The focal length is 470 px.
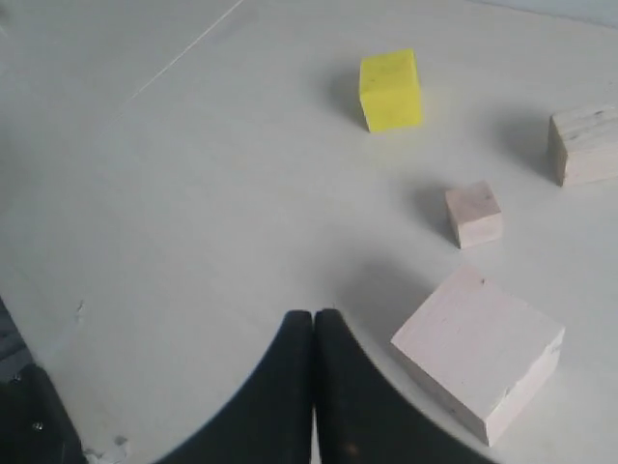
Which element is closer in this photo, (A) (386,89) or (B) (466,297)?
(B) (466,297)

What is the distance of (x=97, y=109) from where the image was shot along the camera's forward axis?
2.713 feet

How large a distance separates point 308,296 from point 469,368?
0.195m

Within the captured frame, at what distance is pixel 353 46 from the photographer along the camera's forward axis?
683 millimetres

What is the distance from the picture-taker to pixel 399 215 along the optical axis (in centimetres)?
49.3

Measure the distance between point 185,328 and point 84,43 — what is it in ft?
2.524

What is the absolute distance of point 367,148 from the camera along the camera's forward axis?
0.562 metres

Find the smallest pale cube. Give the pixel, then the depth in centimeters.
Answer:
(473, 216), 41.8 centimeters

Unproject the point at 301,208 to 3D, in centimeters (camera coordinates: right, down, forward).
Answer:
(-0.7, -0.6, 54.3)

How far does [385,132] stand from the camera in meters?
0.566

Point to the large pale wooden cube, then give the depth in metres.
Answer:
[478,353], 0.314 metres

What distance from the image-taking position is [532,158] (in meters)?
0.479

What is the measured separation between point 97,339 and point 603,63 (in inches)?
24.81

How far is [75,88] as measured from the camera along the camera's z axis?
0.899 meters

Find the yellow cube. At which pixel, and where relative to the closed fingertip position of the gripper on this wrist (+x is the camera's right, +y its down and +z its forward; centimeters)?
(391, 89), offset (9.0, -17.0, 40.2)

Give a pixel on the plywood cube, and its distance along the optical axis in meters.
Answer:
[584,145], 0.413 meters

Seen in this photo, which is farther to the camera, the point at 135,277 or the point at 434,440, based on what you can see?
the point at 135,277

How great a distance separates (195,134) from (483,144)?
1.300 ft

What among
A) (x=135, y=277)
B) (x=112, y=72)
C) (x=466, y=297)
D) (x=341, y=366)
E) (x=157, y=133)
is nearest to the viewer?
(x=341, y=366)

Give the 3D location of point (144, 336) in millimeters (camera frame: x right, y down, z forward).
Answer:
(-175, 132, 514)

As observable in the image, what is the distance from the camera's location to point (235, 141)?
652 millimetres
